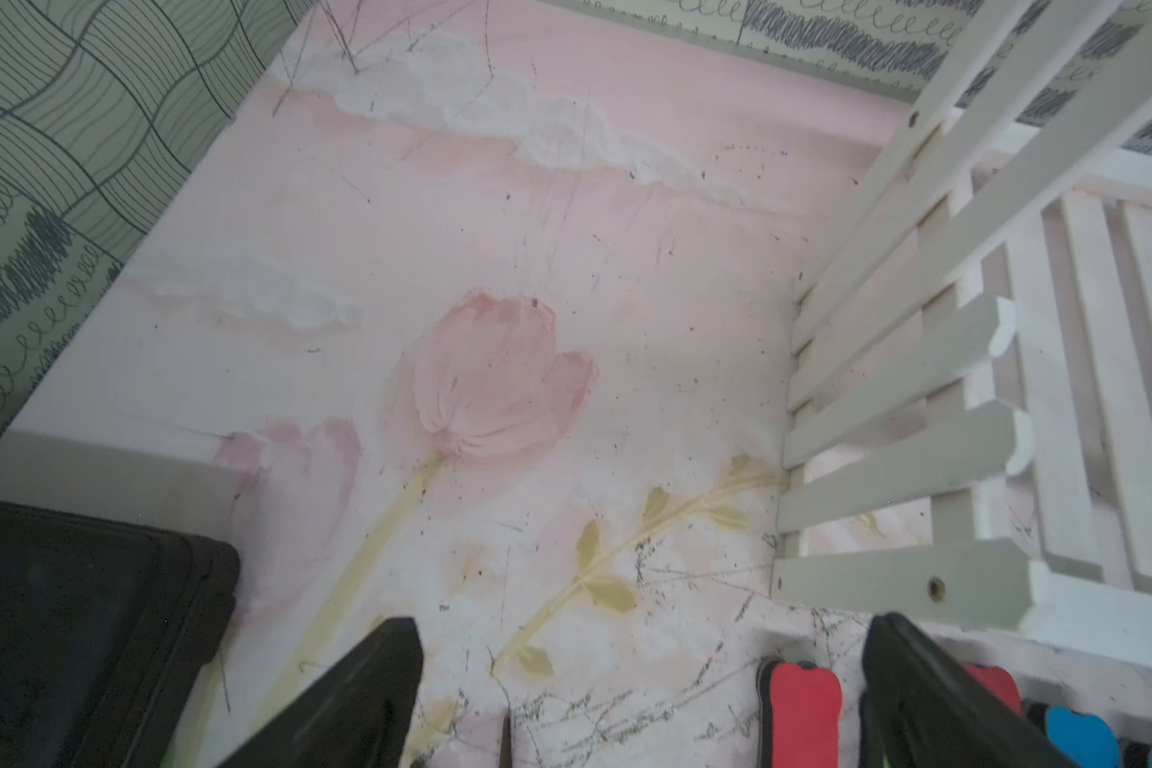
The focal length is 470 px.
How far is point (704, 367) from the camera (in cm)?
31.6
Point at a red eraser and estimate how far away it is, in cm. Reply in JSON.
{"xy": [802, 723], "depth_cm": 23.1}
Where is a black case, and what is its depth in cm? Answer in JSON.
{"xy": [87, 658], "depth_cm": 17.6}
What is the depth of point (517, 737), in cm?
23.4
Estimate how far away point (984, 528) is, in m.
0.137
